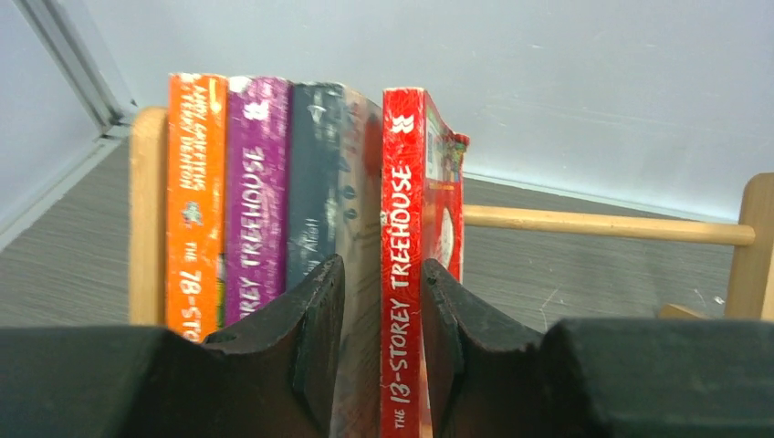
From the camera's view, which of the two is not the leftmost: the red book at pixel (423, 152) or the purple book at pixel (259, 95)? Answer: The red book.
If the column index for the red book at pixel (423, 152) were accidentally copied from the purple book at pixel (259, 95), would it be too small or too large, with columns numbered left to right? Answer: Too small.
